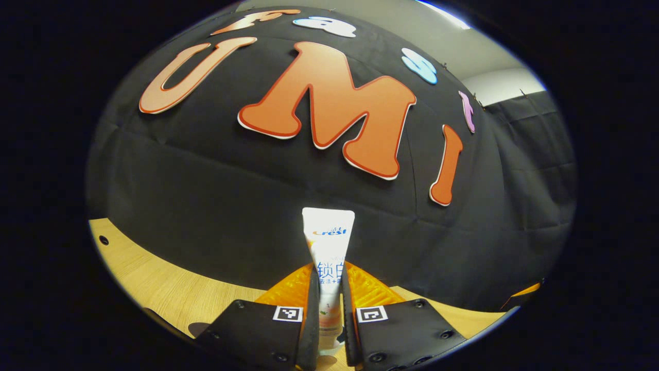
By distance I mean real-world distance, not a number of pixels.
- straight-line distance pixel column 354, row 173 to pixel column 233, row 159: 9.4 inches
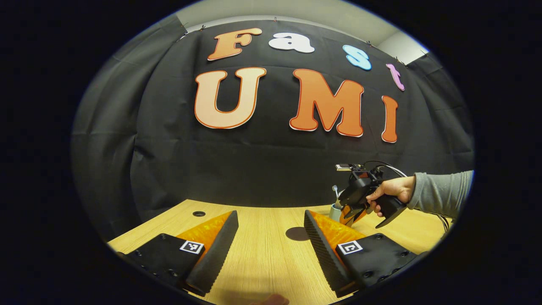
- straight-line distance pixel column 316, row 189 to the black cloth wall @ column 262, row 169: 10.5 inches
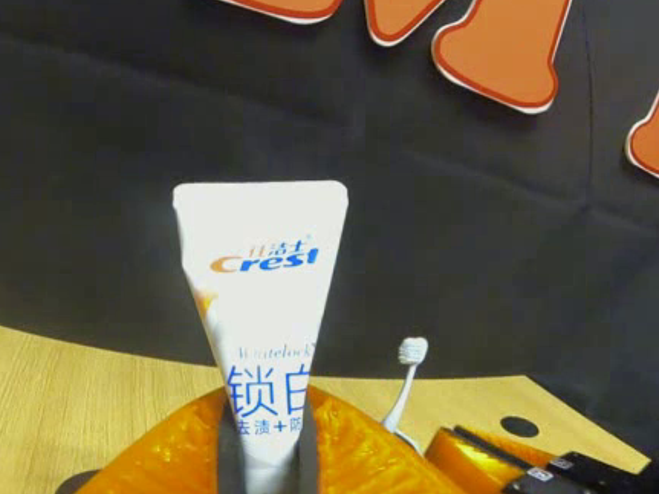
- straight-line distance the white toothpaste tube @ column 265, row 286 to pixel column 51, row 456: 13.3 inches
